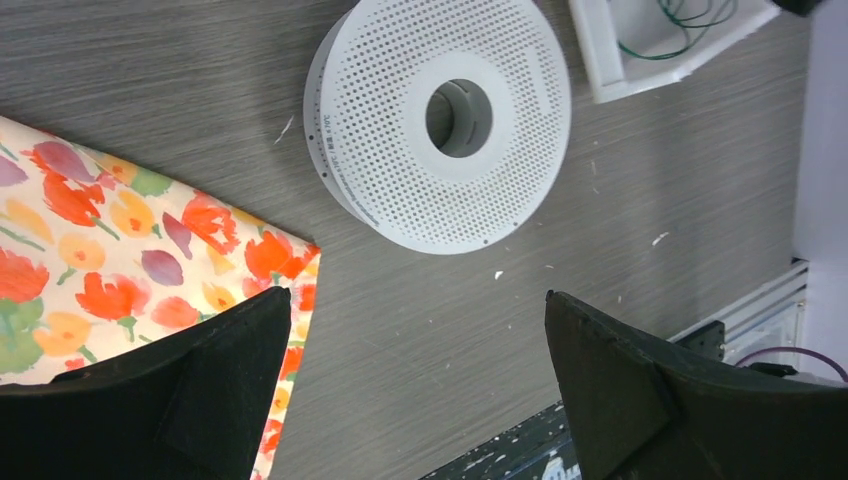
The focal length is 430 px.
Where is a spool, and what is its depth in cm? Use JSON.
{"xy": [446, 195], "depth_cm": 31.7}
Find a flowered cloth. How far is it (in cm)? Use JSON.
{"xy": [133, 257], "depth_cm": 29.2}
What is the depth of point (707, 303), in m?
0.599
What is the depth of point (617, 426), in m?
0.093
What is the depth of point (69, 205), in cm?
26.7
